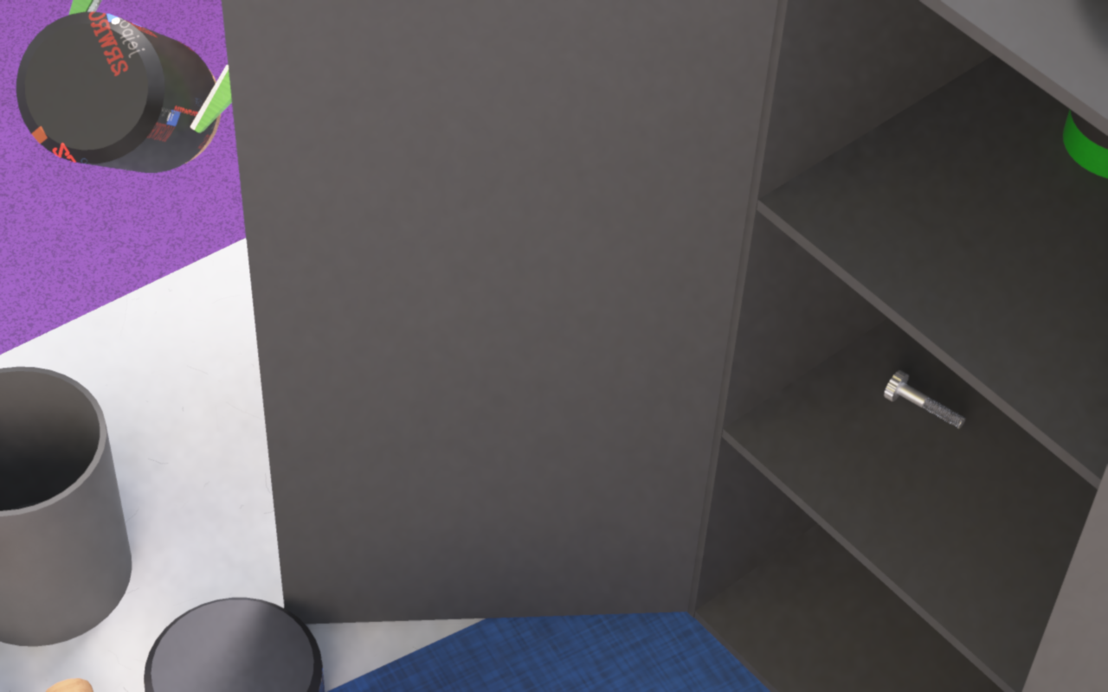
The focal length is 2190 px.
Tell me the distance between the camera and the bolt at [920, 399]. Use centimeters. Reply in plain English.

The scene depth at the bolt at [920, 399] is 100.0 cm.

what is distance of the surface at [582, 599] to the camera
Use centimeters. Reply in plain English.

The z-distance from the camera to the surface at [582, 599] is 110.0 cm.

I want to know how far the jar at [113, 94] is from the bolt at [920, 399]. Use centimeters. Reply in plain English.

The 3D distance between the jar at [113, 94] and the bolt at [920, 399] comes to 38.9 cm.

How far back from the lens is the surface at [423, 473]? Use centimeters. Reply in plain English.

The scene depth at the surface at [423, 473] is 101.2 cm.

